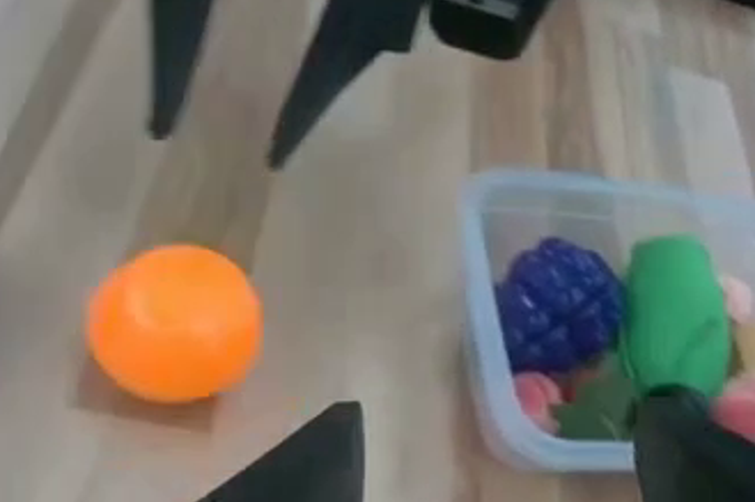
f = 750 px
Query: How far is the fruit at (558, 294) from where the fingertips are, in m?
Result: 0.176 metres
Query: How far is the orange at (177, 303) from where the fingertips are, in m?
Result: 0.149 metres
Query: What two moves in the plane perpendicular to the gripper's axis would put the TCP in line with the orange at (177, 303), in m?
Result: 0.089 metres to the left and 0.025 metres down
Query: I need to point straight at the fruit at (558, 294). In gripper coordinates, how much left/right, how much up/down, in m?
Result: 0.036 metres to the right and 0.041 metres down
